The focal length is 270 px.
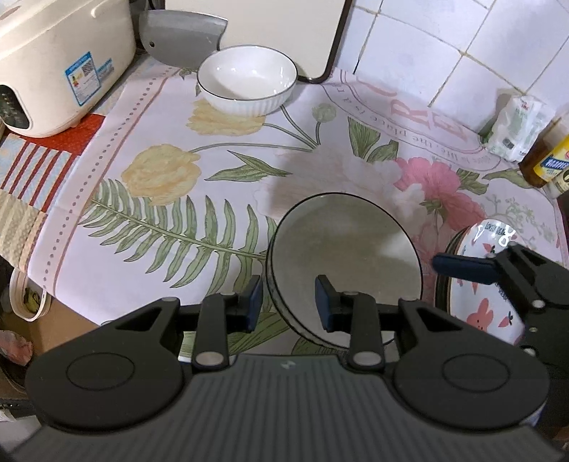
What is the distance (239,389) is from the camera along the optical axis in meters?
0.053

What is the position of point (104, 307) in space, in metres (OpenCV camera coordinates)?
(-0.175, 0.077, 0.212)

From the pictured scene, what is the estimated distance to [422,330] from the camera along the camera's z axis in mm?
69

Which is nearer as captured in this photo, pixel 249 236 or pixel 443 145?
pixel 249 236

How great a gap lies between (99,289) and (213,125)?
231mm

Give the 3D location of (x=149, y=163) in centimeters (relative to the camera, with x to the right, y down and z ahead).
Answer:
(-15.6, -7.7, 27.5)

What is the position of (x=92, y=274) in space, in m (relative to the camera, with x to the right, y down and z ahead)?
(-0.196, 0.047, 0.221)

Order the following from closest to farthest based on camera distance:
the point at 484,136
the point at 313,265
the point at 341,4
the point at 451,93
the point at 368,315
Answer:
the point at 368,315, the point at 313,265, the point at 341,4, the point at 451,93, the point at 484,136

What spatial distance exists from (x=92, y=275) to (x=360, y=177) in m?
0.318

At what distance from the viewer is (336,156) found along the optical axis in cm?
31.0

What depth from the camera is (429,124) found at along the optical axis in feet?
1.209

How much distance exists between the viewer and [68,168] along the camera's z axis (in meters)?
0.257

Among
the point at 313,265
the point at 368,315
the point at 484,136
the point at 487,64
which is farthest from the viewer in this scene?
the point at 484,136

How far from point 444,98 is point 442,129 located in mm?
63

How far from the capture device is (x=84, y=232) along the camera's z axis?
0.234m

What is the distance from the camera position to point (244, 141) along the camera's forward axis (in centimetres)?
30.1

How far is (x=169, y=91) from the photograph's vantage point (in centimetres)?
31.6

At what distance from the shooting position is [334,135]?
32.4cm

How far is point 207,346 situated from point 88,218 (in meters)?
0.264

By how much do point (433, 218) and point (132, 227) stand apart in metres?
0.346

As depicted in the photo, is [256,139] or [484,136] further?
[484,136]

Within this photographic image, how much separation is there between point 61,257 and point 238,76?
314 mm

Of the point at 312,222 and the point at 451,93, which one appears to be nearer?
the point at 312,222
